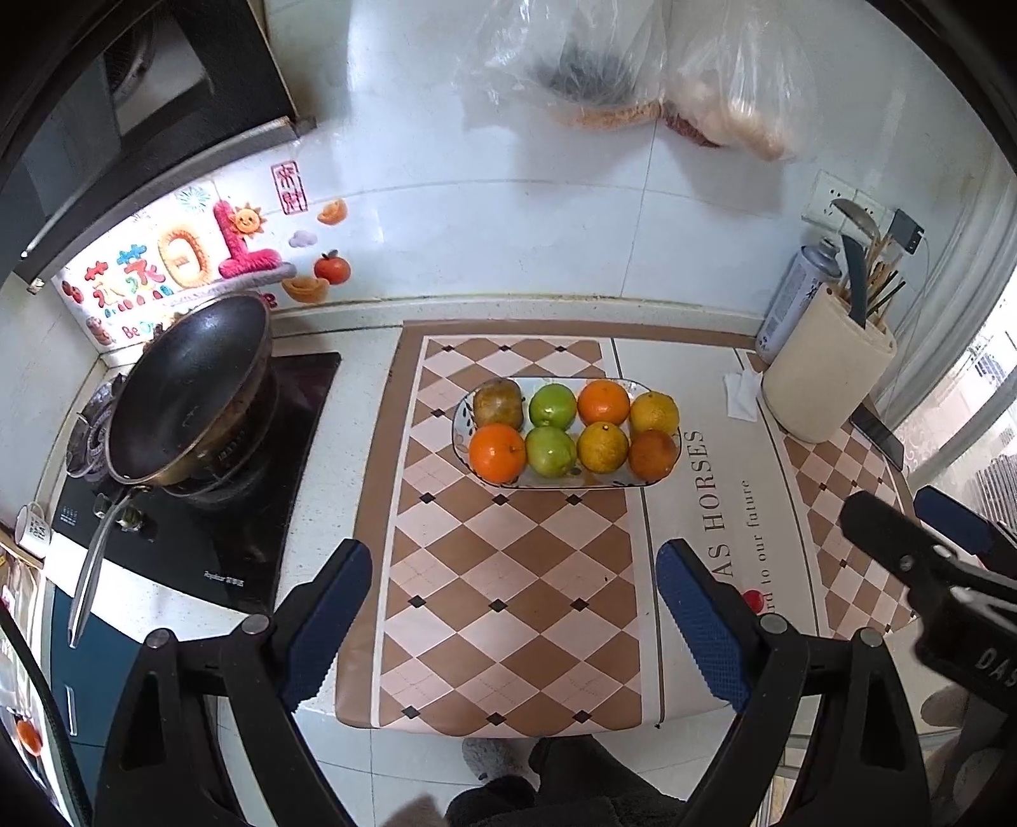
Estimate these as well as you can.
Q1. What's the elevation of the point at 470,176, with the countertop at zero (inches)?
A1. 9.4

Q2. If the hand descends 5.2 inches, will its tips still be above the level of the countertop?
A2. yes

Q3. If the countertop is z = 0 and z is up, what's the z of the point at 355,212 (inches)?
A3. 8.0

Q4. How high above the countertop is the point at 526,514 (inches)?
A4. 0.0

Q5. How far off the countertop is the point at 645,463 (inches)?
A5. 2.4

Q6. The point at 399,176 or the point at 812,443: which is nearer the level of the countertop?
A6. point at 812,443

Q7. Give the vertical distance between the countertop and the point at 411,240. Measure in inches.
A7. 5.8

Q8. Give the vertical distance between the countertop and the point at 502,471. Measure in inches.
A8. 1.9

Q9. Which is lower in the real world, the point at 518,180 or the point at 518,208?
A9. point at 518,208

